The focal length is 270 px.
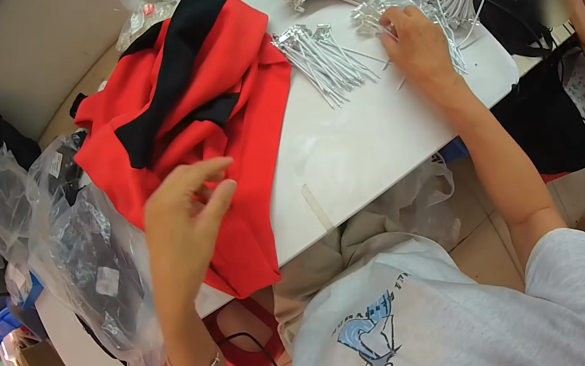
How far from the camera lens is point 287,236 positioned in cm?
31.5

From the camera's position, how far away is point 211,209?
0.728 ft

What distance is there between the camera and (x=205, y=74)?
0.284m

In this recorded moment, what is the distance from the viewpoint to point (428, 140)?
296 millimetres

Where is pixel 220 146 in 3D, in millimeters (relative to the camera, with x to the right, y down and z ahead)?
(-91, -46, 321)

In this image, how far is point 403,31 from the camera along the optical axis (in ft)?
0.795

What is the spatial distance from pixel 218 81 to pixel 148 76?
0.138 m

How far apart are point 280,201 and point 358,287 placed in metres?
0.201

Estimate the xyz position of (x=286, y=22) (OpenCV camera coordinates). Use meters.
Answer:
(-0.019, -0.242, 0.350)

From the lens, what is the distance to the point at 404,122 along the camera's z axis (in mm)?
304

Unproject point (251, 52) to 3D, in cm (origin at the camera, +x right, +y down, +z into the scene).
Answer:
(-5.8, -16.6, 30.9)

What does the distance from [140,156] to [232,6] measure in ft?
0.698

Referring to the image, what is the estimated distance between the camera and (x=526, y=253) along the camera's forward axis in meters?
0.203

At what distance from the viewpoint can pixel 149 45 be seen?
13.60 inches

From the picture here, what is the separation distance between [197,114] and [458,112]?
1.008ft

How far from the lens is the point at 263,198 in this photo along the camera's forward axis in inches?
12.04
